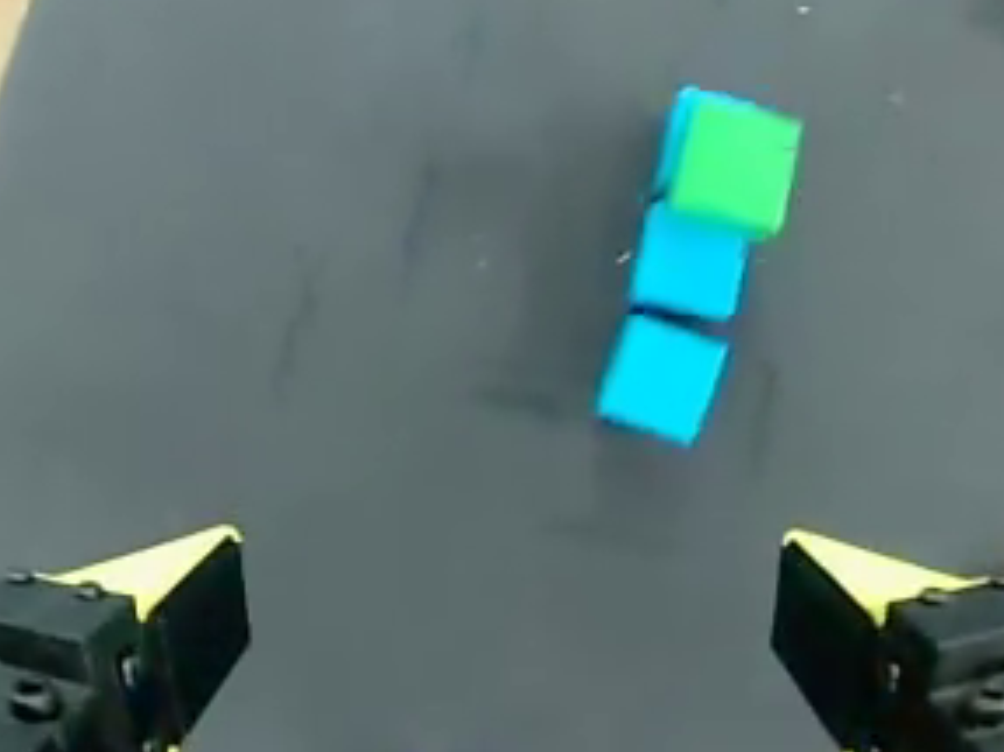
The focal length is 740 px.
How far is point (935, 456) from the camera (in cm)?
22.9
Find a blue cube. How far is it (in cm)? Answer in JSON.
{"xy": [666, 372], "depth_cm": 21.2}
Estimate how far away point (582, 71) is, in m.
0.25
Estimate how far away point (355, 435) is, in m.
0.25
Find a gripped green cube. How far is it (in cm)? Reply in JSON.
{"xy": [736, 155], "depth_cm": 18.6}
